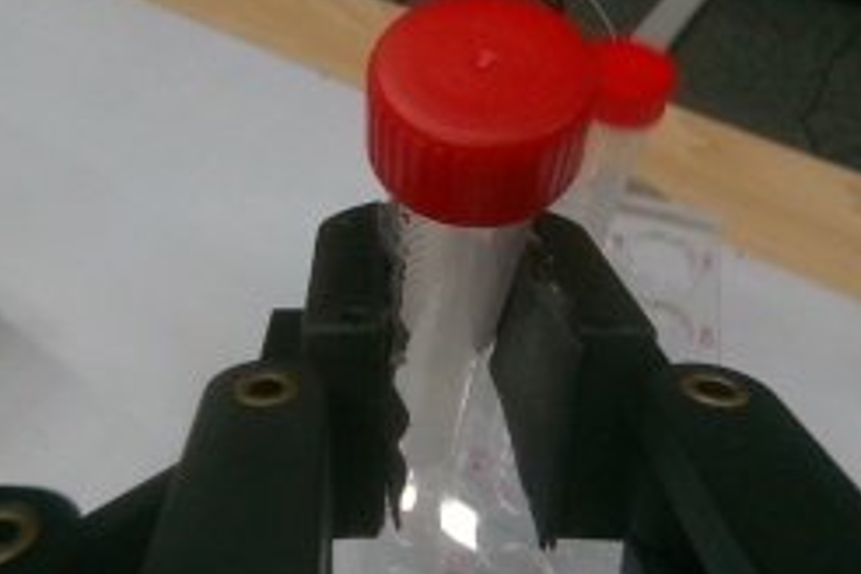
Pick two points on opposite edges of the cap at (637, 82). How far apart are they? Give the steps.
True size: about 1.9 cm
Edges: (637, 43), (637, 127)
Size in pixels = 127 - 43 = 84 px
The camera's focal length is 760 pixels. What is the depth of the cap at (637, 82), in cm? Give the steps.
Distance from the camera = focal length * true size / size in pixels = 760 * 1.9 / 84 = 17.2 cm
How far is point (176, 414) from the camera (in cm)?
25.2
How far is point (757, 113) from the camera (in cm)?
128.4
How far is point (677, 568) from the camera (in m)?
0.068
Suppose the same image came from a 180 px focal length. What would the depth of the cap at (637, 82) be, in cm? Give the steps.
Distance from the camera = focal length * true size / size in pixels = 180 * 1.9 / 84 = 4.1 cm
